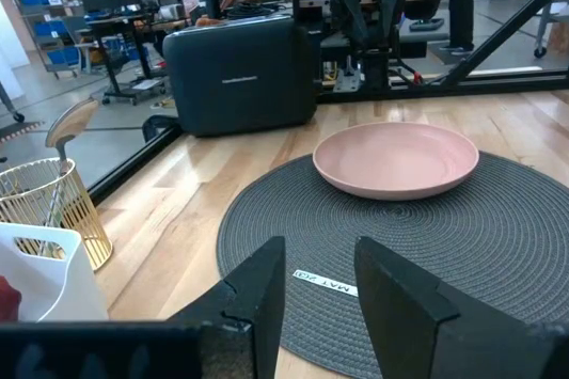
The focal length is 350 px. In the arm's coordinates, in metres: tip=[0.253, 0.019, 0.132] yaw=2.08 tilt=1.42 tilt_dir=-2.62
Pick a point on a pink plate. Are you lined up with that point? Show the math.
Pink plate: pixel (384, 160)
Where the gripper would land if lowered vertically: below the picture
Gap right in the picture ≈ 0.100 m
Gap up in the picture ≈ 0.329 m
Picture right, in the arm's axes = (cos(yaw), sin(yaw)) = (cos(2.08), sin(2.08)) = (-0.487, 0.873)
Picture up, in the arm's axes = (-sin(yaw), cos(yaw)) = (-0.873, -0.487)
Move = gap right · picture right + gap up · picture up = 0.100 · (-0.487, 0.873) + 0.329 · (-0.873, -0.487) = (-0.336, -0.073) m
New position = tip + move = (0.253, 0.019) + (-0.336, -0.073) = (-0.083, -0.054) m
Distance to move = √((-0.336)² + (-0.073)²) = 0.344 m
Lined up (within 0.02 m)? 0.344 ≥ 0.02, so no
